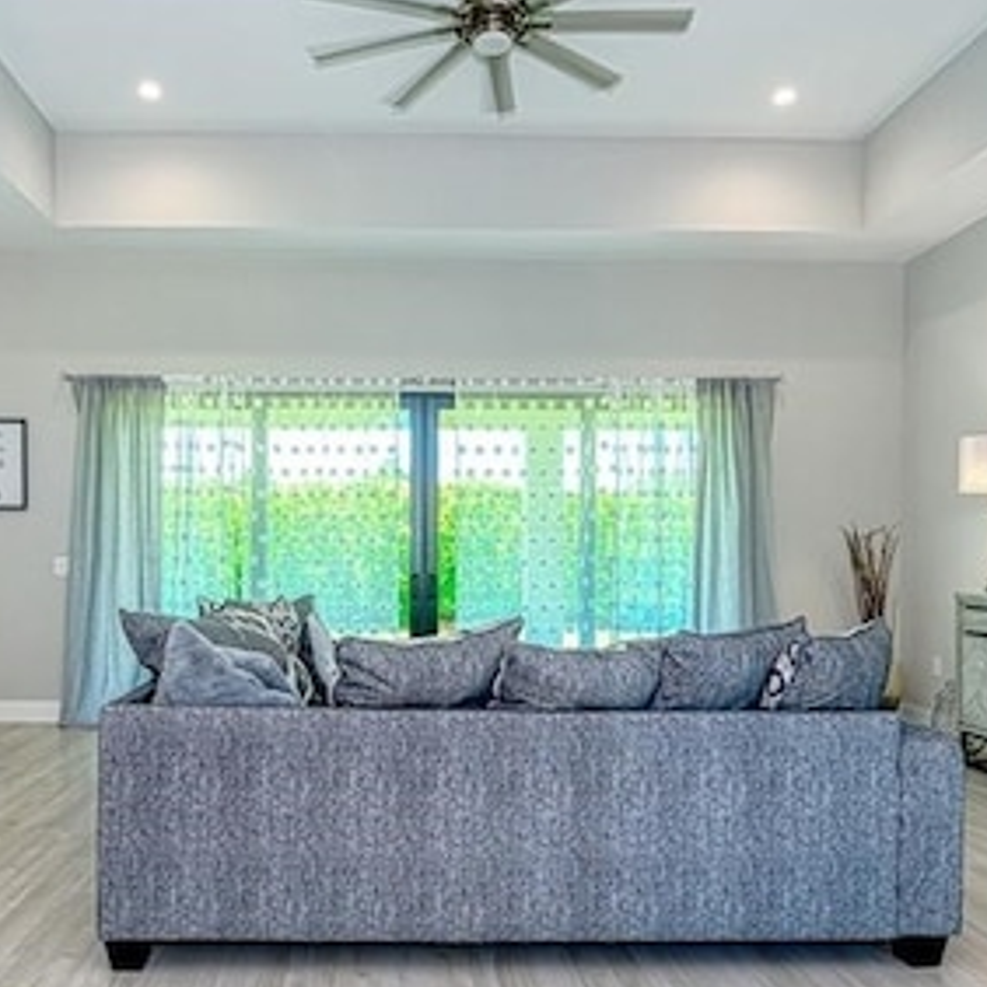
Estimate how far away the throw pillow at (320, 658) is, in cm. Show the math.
Edge pixels: (314, 610), (331, 706)
Real span ≈ 37.3 cm
Apparent span = √((331 - 314)² + (706 - 610)²) = 97 px
Focal length ≈ 1070 px
Depth = focal length × real span / apparent span = 1070 × 37.3 / 97 = 411.5 cm
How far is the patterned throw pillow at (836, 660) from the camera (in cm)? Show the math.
Edge pixels: (777, 666), (892, 666)
Real span ≈ 31.8 cm
Apparent span = 892 - 777 = 115 px
Depth = focal length × real span / apparent span = 1070 × 31.8 / 115 = 295.9 cm
